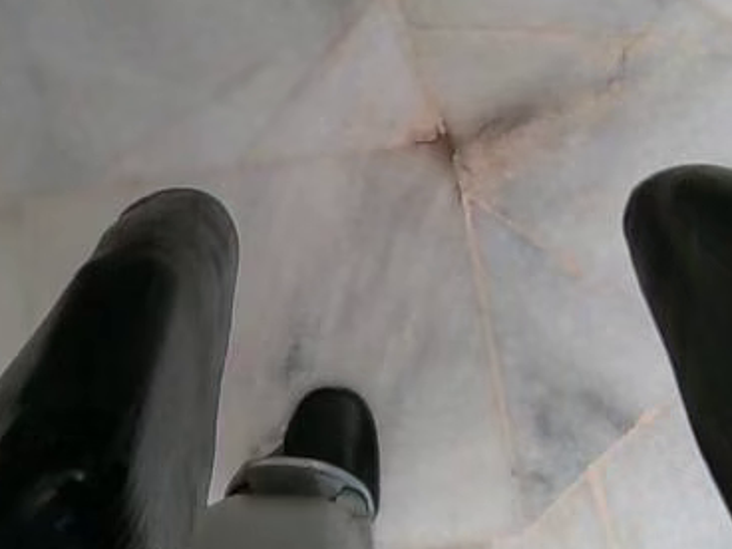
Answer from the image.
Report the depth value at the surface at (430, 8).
65.0cm.
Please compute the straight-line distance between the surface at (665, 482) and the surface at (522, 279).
18.6cm.
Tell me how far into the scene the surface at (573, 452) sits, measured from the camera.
62.6cm.
